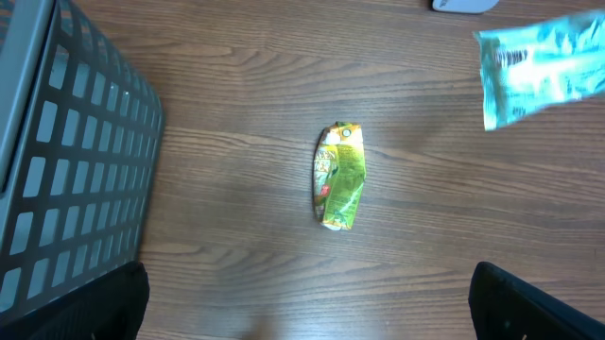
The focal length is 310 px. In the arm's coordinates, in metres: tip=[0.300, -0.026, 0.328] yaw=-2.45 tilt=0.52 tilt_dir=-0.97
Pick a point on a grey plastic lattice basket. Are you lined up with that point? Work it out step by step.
Grey plastic lattice basket: pixel (82, 114)
Where the gripper would land: (289, 209)
Gap right in the image ≈ -0.159 m
Gap up in the image ≈ 0.084 m
Image right, in the arm's axes = (cos(yaw), sin(yaw)) = (cos(-2.45), sin(-2.45)) = (-0.770, -0.638)
Image up, in the arm's axes = (-sin(yaw), cos(yaw)) = (0.638, -0.770)
Move = gap right × image right + gap up × image up = -0.159 × (-0.770, -0.638) + 0.084 × (0.638, -0.770) = (0.176, 0.037) m
Target = tip + move = (0.300, -0.026) + (0.176, 0.037) = (0.476, 0.011) m
Length of the move = √(0.176² + 0.037²) = 0.180 m
Lined up (within 0.02 m)? 0.180 ≥ 0.02, so no
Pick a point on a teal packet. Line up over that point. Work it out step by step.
Teal packet: pixel (543, 58)
Where the gripper would land: (289, 209)
Gap right in the image ≈ 0.185 m
Gap up in the image ≈ 0.127 m
Image right, in the arm's axes = (cos(yaw), sin(yaw)) = (cos(-2.45), sin(-2.45)) = (-0.770, -0.638)
Image up, in the arm's axes = (-sin(yaw), cos(yaw)) = (0.638, -0.770)
Move = gap right × image right + gap up × image up = 0.185 × (-0.770, -0.638) + 0.127 × (0.638, -0.770) = (-0.061, -0.216) m
Target = tip + move = (0.300, -0.026) + (-0.061, -0.216) = (0.239, -0.242) m
Length of the move = √((-0.061)² + (-0.216)²) = 0.224 m
Lined up before the move (within 0.02 m)? 0.224 ≥ 0.02, so no
